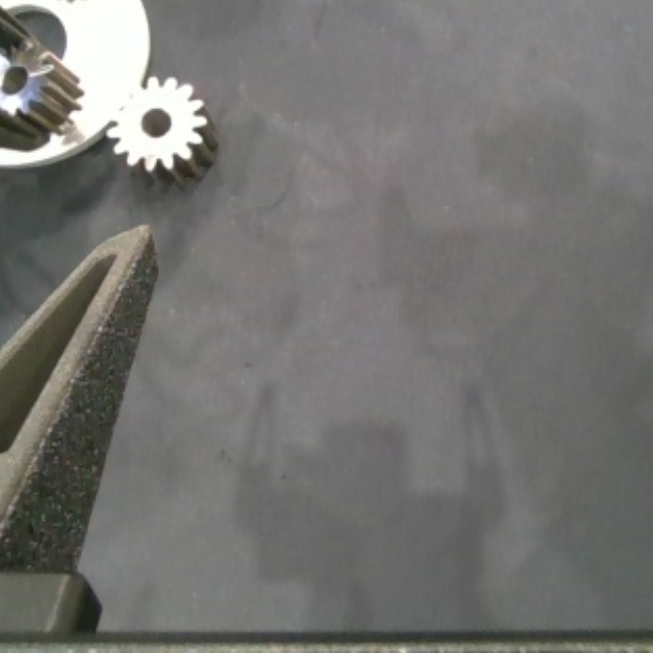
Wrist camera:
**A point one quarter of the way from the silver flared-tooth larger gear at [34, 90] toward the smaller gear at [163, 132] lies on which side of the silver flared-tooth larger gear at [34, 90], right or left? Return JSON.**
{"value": "right"}

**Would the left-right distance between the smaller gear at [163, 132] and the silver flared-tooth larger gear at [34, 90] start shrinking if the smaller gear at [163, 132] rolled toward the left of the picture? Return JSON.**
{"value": "yes"}

